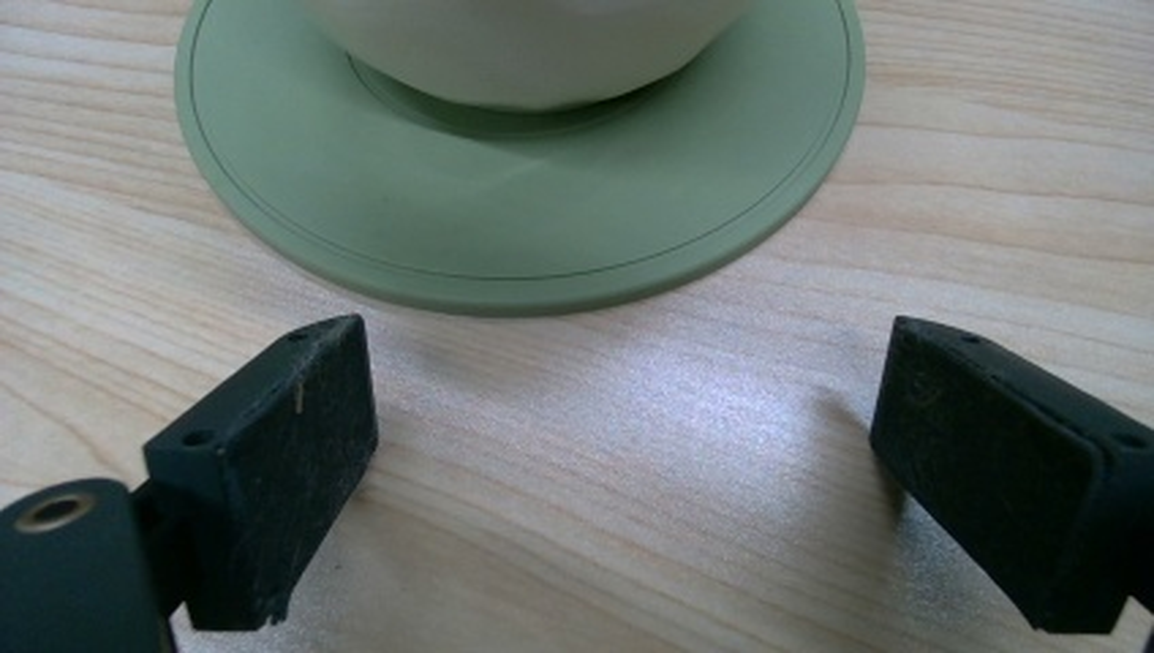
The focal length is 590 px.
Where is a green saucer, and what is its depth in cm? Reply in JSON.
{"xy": [458, 210], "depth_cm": 11.5}
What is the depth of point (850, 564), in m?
0.090
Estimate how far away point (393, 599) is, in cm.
8.8
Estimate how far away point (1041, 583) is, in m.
0.062
